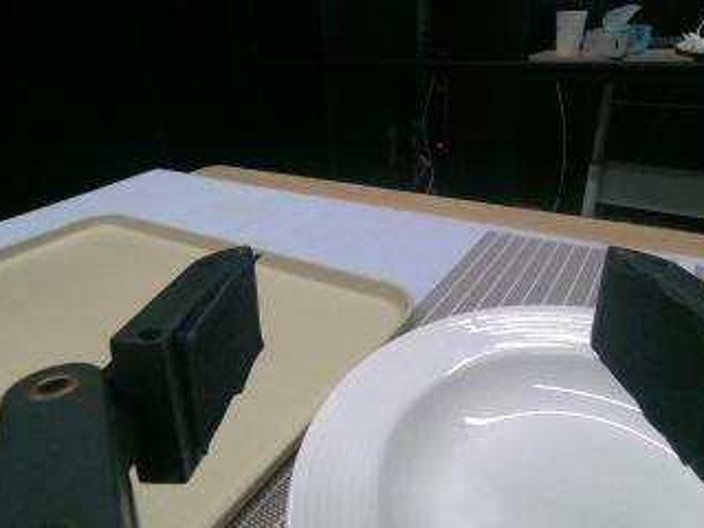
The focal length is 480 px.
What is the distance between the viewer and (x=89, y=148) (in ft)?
3.878

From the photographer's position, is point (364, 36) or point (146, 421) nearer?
point (146, 421)

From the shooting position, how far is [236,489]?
0.209m

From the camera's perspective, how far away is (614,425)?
20.8 cm

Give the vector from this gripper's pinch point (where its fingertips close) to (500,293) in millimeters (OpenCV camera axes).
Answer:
(87, 14, 218)

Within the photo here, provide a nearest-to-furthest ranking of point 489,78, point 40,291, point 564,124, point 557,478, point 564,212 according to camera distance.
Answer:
point 557,478 → point 40,291 → point 489,78 → point 564,124 → point 564,212

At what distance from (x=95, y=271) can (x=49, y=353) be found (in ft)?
0.379

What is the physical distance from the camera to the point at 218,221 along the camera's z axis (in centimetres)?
50.6

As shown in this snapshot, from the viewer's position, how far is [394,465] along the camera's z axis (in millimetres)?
187

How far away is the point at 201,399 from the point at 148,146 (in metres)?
1.371

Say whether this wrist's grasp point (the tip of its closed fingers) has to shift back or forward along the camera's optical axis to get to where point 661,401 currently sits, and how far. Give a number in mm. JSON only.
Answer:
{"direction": "back", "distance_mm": 35}

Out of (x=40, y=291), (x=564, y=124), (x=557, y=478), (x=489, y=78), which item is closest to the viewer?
(x=557, y=478)

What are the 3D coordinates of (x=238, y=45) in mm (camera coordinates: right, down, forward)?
(-321, -628, 1392)

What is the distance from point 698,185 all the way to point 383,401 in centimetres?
156.2

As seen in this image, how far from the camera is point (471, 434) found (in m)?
0.212

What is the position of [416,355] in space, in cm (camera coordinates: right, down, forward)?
(3.2, 4.4, 23.0)

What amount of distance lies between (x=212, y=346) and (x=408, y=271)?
0.302 m

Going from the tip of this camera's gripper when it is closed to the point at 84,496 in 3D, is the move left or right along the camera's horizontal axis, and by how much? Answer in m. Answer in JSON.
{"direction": "left", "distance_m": 0.044}

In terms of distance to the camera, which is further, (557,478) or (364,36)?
(364,36)

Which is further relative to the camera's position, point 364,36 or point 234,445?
point 364,36

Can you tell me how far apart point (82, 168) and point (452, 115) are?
1233 mm

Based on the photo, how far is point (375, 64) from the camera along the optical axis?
1.278 m

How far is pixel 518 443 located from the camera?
207 millimetres

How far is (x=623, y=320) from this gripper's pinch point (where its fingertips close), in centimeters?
4.2

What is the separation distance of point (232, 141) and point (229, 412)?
4.474 ft

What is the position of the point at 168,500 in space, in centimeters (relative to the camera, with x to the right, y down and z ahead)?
(-7.7, 10.0, 20.8)

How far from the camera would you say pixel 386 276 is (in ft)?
1.207
